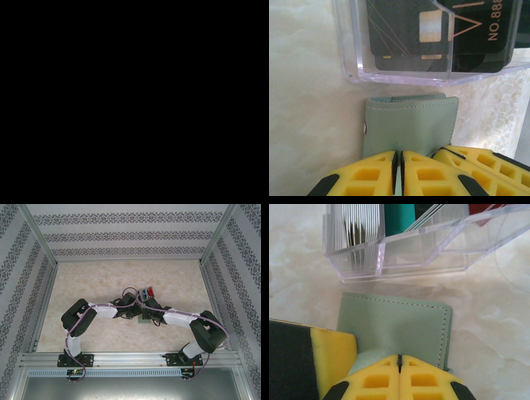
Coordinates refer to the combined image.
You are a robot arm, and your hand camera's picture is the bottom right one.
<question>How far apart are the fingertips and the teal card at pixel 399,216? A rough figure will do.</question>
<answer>8cm</answer>
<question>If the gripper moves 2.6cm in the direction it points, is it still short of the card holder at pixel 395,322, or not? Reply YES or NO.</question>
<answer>NO</answer>
